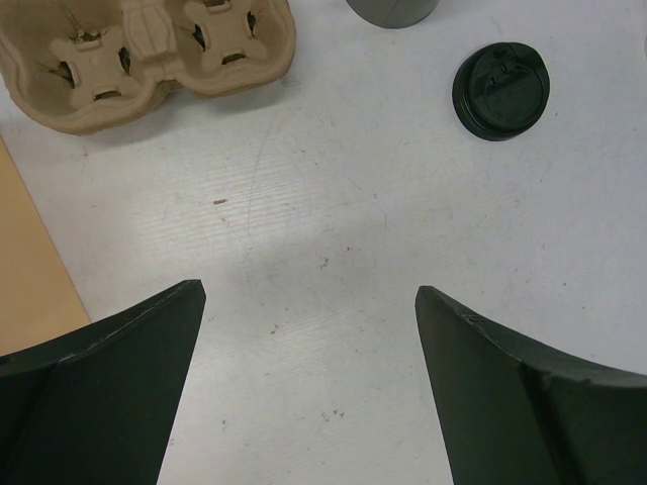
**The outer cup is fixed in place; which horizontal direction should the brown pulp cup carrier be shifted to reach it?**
Right.

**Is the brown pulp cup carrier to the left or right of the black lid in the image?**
Left.

